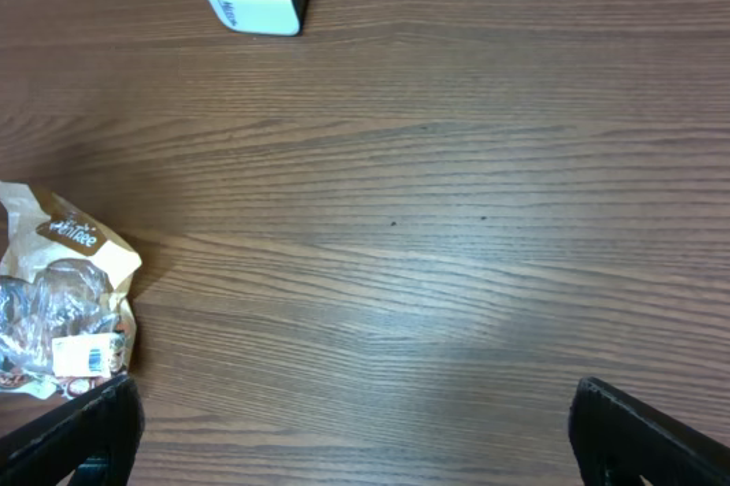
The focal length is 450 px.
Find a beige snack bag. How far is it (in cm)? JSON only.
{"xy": [70, 264], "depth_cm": 40.7}
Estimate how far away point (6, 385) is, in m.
0.40
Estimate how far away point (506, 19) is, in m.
0.41
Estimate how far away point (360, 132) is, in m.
0.42
